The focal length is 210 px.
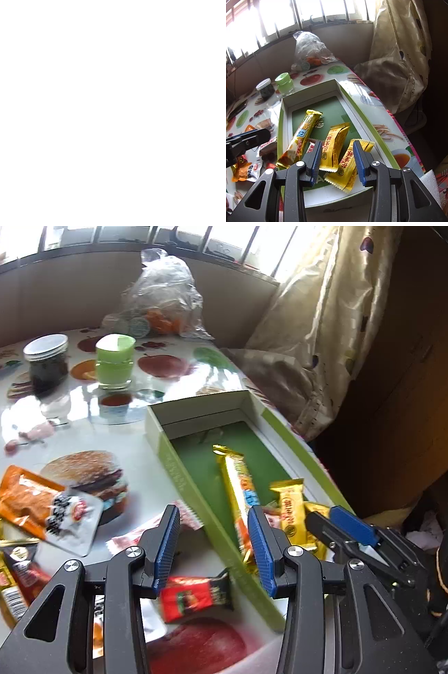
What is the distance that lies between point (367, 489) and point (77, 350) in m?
1.084

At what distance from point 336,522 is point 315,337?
1.708 ft

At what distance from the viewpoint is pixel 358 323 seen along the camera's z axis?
1.446 feet

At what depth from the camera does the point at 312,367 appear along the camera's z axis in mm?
542

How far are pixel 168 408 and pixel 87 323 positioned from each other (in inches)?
16.11

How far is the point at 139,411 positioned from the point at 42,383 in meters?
0.165

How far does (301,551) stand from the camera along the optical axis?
7.5 cm

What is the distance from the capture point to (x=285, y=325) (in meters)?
0.596

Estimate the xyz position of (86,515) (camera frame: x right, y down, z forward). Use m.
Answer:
(-0.113, 0.054, 0.143)

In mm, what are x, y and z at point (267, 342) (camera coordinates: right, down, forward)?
(150, -358, 634)

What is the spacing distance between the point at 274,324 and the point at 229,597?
71.8cm

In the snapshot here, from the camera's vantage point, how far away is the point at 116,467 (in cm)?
18.5

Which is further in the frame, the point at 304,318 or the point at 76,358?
the point at 304,318

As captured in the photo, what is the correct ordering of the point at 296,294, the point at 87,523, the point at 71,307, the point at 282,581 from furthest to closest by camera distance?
the point at 296,294 > the point at 71,307 > the point at 87,523 > the point at 282,581

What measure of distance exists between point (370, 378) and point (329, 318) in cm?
30.6

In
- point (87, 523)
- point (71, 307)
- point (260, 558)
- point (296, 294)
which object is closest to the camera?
point (260, 558)

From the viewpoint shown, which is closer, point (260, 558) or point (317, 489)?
point (260, 558)

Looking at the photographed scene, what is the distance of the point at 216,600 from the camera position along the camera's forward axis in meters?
0.126

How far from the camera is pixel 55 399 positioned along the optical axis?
207 millimetres

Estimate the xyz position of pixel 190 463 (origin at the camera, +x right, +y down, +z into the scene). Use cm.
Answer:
(-3.5, 1.3, 21.7)

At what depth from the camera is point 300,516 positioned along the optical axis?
18.9cm

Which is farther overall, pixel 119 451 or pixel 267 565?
pixel 119 451

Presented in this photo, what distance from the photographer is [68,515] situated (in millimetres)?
135
